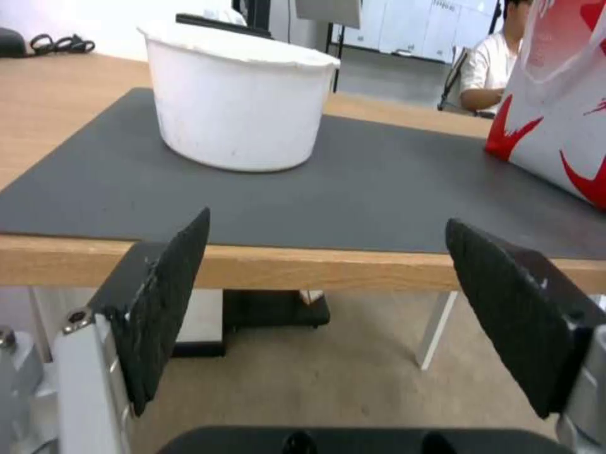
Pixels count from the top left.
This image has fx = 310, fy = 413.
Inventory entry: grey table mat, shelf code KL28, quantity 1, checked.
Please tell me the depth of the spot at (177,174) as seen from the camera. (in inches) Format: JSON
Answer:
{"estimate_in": 12.6}
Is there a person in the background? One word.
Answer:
Yes
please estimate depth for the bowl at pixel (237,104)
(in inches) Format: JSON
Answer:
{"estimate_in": 11.9}
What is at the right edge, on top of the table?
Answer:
A white and red bag
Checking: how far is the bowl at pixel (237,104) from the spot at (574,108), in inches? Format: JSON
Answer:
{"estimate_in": 18.2}
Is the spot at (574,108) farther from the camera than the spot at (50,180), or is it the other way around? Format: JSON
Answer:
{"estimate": "spot at (574,108)"}
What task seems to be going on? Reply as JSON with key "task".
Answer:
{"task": "robot gripper handling items on a table"}
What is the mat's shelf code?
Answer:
KL28
